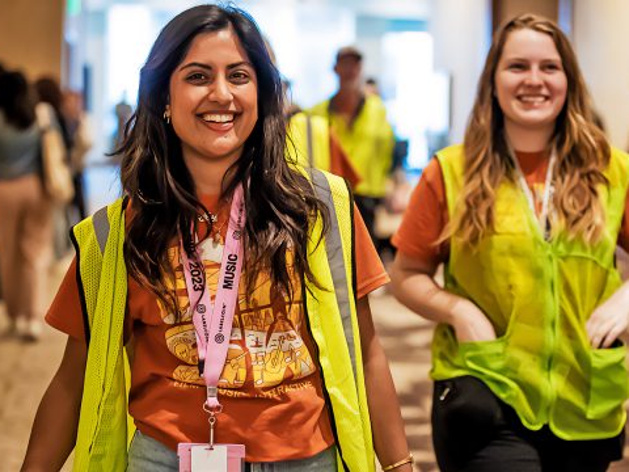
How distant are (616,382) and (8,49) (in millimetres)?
13307

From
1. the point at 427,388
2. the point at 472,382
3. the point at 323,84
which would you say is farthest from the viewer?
the point at 323,84

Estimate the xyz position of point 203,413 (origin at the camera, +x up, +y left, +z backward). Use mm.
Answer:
(-291, 181, -2013)

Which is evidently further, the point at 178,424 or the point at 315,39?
the point at 315,39

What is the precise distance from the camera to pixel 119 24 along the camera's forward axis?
20.1m

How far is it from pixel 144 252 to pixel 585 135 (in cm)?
124

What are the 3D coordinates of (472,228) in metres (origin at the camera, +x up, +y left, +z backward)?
(0.02, -0.36, -2.76)

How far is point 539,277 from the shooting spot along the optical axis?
2.74 metres

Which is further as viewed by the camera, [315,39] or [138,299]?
[315,39]

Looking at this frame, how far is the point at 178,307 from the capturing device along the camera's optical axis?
204cm

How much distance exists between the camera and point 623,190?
2.83 metres

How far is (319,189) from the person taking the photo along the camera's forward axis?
2.15 meters

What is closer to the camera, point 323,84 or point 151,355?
point 151,355

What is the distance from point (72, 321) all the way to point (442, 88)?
13.5 metres

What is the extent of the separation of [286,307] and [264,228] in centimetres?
14

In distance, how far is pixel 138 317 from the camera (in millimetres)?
2088

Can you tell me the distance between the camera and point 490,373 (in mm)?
2722

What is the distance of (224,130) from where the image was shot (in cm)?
206

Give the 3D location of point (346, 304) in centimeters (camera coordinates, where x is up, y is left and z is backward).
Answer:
(-12, -5, -209)

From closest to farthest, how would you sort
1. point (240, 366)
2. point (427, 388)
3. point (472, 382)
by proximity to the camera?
point (240, 366) < point (472, 382) < point (427, 388)

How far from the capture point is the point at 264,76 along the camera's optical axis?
6.97 ft

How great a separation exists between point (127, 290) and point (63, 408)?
0.25m

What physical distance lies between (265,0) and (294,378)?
1779 centimetres
